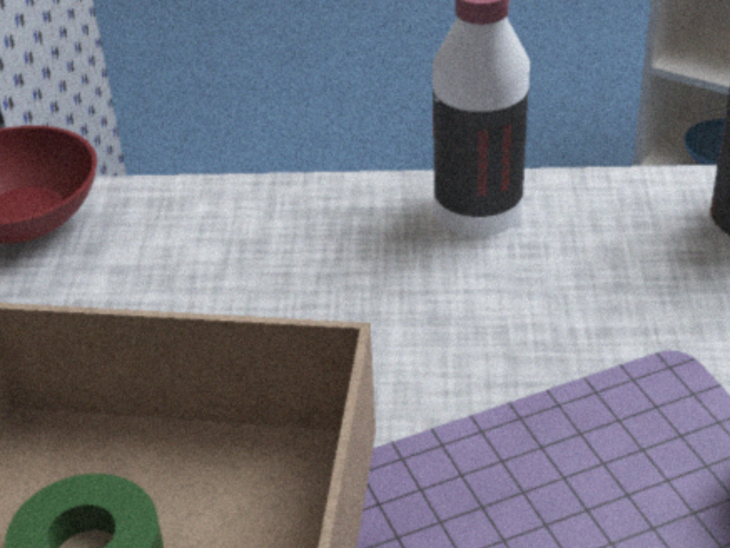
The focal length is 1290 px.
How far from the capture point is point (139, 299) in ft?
2.495

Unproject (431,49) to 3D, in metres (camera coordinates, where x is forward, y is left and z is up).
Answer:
(2.811, -0.145, 0.487)

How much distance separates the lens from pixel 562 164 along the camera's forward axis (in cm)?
245.7

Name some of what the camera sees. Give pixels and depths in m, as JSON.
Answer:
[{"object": "bottle", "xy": [480, 114], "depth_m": 0.737}, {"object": "bowl", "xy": [12, 182], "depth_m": 0.848}]

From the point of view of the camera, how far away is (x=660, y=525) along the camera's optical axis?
616mm

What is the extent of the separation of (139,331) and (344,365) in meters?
0.104

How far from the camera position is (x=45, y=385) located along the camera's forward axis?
67.5 centimetres

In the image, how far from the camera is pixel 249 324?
0.628 m

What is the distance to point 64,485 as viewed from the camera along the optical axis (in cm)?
62.0

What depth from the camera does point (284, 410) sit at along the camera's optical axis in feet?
2.177

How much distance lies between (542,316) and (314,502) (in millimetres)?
185

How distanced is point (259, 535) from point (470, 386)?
0.482ft

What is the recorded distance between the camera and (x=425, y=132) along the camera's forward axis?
256.1cm

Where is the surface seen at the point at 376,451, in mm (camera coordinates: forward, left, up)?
(659, -6, -91)
